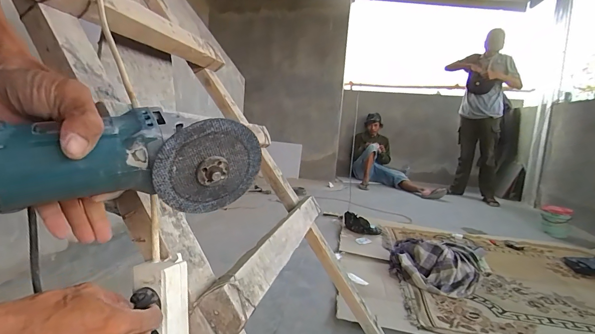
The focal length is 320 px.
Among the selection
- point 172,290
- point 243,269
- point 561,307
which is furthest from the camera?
point 561,307

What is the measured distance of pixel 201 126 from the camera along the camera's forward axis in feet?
0.855

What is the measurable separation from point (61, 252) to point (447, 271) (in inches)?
59.86

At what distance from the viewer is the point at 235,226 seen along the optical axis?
2.768 metres

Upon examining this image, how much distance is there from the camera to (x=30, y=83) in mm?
238

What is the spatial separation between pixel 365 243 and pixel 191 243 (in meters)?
1.579

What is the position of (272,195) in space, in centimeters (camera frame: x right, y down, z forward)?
(-21.8, 24.9, 282.4)

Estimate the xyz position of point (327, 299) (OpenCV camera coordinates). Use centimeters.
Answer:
(11.5, 51.5, 124.6)

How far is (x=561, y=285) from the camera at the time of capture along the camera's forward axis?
1566 mm

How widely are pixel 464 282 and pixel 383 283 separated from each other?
1.112ft

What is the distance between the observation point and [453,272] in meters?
1.399

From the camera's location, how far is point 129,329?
0.285 meters

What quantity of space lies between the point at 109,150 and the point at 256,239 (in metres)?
2.519

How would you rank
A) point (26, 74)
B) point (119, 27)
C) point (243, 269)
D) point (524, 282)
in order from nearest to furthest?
1. point (26, 74)
2. point (243, 269)
3. point (119, 27)
4. point (524, 282)

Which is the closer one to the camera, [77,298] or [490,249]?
[77,298]

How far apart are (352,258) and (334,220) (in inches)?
21.72

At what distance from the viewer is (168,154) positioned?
258mm

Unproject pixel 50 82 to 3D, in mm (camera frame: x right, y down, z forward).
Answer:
(-187, -64, 242)

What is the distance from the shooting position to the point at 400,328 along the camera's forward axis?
1.105 m

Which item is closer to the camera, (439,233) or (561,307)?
(561,307)

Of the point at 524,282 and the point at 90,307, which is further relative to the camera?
the point at 524,282

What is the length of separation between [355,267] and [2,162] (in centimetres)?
148.1

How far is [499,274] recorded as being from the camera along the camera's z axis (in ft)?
5.050
